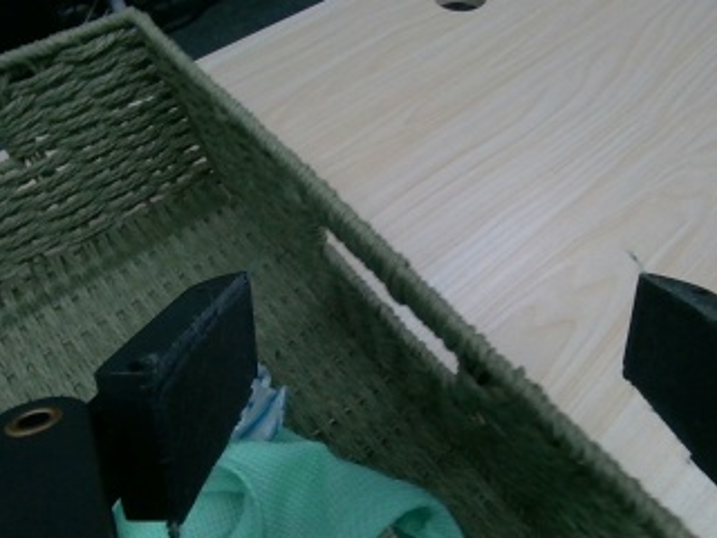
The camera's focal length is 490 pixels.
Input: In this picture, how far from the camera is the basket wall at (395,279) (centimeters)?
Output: I'd estimate 15.2 centimeters.
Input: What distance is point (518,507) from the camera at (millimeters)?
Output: About 203 millimeters from the camera.
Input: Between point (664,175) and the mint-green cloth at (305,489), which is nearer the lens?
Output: It looks like the mint-green cloth at (305,489) is nearer.
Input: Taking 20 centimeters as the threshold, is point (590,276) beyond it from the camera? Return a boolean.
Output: True
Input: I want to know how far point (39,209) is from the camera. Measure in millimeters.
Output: 281 millimeters.
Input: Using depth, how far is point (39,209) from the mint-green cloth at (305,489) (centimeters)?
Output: They're about 21.4 centimeters apart.
